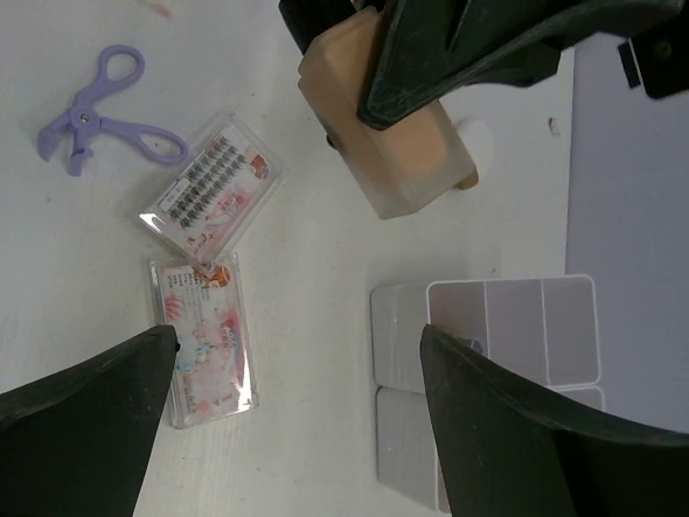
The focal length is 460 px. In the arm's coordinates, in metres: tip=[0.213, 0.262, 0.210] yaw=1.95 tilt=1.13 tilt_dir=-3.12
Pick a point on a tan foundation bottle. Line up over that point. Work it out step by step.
Tan foundation bottle: at (404, 163)
Where the gripper would land: (132, 340)
Error right in the picture ≈ 0.033 m
Error up in the picture ≈ 0.061 m
Picture right, in the arm's axes = (cos(yaw), sin(yaw)) = (cos(1.95), sin(1.95)) = (-0.370, 0.929)
Picture up, in the arm's axes = (-sin(yaw), cos(yaw)) = (-0.929, -0.370)
Move = error right × picture right + error up × picture up = 0.033 × (-0.370, 0.929) + 0.061 × (-0.929, -0.370) = (-0.069, 0.008) m
Goal = tip + move = (0.213, 0.262) + (-0.069, 0.008) = (0.144, 0.270) m
Length of the move = √((-0.069)² + 0.008²) = 0.069 m
Lined up already (within 0.02 m)? 0.069 ≥ 0.02, so no
